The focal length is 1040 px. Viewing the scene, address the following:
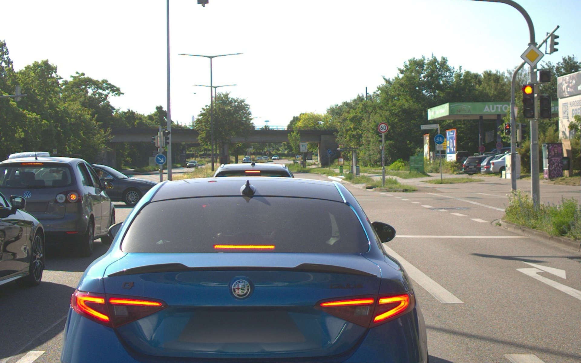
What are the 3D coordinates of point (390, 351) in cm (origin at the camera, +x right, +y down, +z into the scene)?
(46, 77, 464)

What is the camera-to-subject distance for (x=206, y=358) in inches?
180

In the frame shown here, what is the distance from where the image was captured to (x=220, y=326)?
14.8ft

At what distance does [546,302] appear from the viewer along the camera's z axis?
1155 centimetres

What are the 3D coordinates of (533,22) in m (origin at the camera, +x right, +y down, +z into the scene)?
(5.84, -3.69, 24.69)

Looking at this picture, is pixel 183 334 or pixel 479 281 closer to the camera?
pixel 183 334

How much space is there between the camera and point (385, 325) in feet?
15.4

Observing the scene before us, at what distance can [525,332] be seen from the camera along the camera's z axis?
9.40 metres

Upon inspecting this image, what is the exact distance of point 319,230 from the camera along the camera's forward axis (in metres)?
5.10

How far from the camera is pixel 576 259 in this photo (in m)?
16.8

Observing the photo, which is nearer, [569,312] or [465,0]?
[569,312]

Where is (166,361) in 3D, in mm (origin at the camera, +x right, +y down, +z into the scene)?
(-543, 812, 4611)

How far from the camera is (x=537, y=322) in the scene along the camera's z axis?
10.0m

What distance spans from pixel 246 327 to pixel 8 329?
5.37 meters

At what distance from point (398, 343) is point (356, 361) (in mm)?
241

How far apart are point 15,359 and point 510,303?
5721mm

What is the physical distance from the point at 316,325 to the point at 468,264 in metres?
11.4

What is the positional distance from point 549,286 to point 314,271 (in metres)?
8.72

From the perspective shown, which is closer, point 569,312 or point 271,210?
point 271,210

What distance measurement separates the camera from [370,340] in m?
4.65

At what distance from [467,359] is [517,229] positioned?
15731mm

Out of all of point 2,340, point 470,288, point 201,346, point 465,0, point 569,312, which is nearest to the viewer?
point 201,346

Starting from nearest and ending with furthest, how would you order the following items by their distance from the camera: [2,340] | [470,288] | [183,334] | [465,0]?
[183,334]
[2,340]
[470,288]
[465,0]
